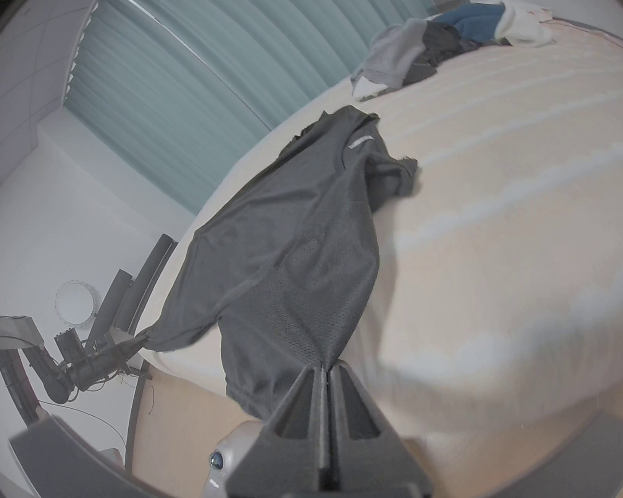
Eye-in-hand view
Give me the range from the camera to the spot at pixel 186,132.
Its depth is about 165.4 centimeters.

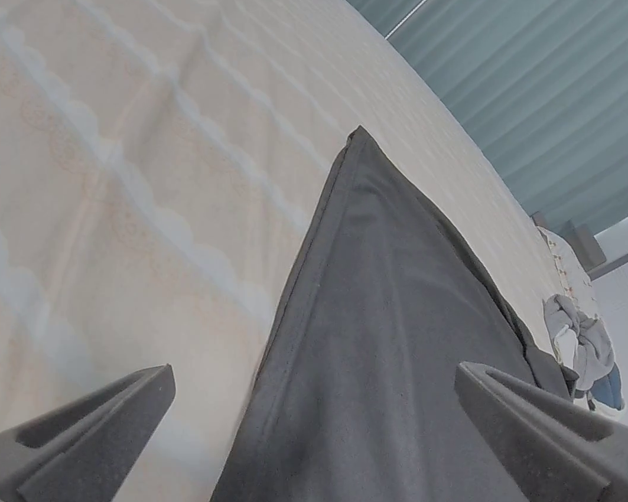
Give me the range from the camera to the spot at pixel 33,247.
Its depth is about 9.6 centimeters.

